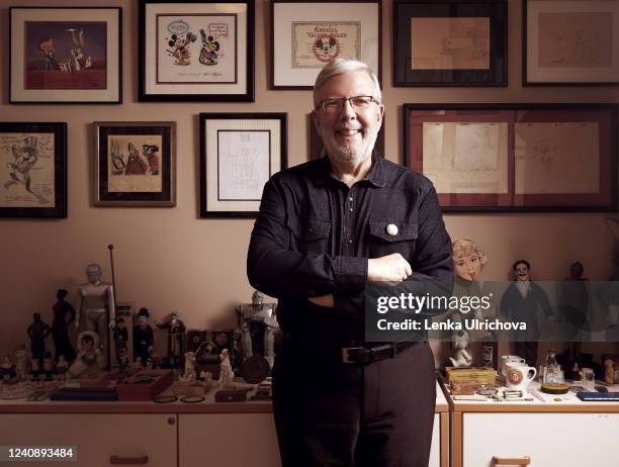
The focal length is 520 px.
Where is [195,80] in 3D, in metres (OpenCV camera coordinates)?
(-0.48, -0.65, 2.21)

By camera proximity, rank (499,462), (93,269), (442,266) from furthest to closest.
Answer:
1. (93,269)
2. (499,462)
3. (442,266)

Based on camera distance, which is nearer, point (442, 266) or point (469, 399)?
point (442, 266)

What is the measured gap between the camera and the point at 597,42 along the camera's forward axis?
219 cm

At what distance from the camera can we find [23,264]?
2.25 meters

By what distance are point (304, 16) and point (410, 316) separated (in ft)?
4.64

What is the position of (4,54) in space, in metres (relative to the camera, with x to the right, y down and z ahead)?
(-1.31, -0.77, 2.25)

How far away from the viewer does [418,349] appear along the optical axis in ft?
4.88

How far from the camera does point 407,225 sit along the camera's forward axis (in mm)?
1444

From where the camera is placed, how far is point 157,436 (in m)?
1.81

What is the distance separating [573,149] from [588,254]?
0.44 m

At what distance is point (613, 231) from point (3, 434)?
244 centimetres

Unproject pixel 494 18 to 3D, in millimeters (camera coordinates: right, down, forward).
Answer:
(768, -894, 2182)

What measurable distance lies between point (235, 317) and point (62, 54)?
1340mm

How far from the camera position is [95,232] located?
2.23m

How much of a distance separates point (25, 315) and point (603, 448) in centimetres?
229

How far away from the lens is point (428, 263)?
4.71 feet

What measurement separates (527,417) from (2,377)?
1.97 meters

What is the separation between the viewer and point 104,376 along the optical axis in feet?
6.56

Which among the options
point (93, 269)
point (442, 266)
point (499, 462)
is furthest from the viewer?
point (93, 269)

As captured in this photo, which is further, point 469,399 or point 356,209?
point 469,399

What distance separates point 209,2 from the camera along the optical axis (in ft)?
7.22
